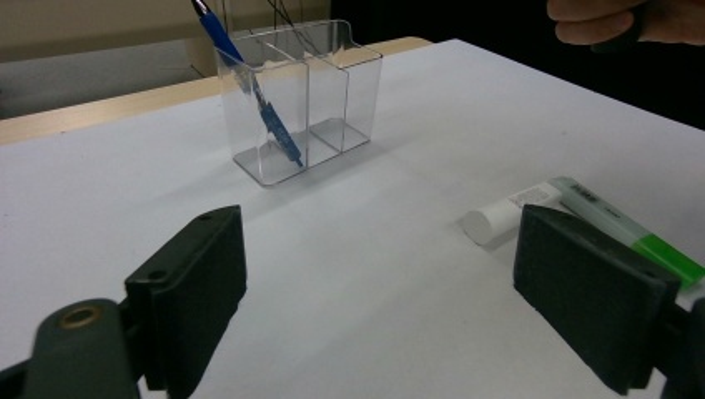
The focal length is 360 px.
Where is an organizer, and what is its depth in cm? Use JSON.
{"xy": [301, 80], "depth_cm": 26.0}
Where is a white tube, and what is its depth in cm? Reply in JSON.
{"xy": [493, 220], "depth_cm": 25.6}
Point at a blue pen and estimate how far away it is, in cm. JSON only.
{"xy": [223, 45], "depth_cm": 25.8}
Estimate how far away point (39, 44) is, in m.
1.216
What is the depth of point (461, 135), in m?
0.392
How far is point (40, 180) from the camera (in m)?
0.284
